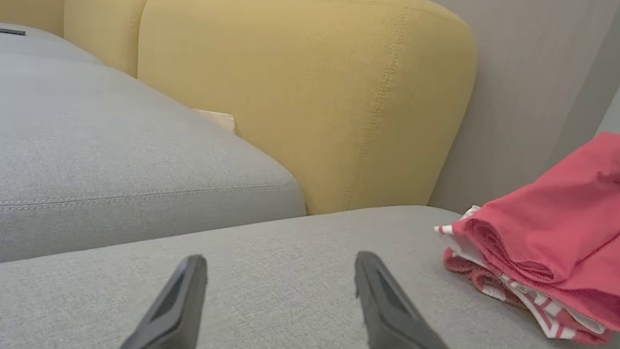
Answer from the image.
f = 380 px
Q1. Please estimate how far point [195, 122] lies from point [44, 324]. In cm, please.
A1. around 67.4 centimeters

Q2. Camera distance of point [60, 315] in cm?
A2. around 21.0 centimeters

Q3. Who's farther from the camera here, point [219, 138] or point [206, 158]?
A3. point [219, 138]

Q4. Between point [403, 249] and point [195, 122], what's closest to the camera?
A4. point [403, 249]

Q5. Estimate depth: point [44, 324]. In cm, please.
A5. around 20.0 centimeters

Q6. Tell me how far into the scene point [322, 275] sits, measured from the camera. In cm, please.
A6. around 31.8 centimeters

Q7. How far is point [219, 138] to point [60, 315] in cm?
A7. around 57.6 centimeters

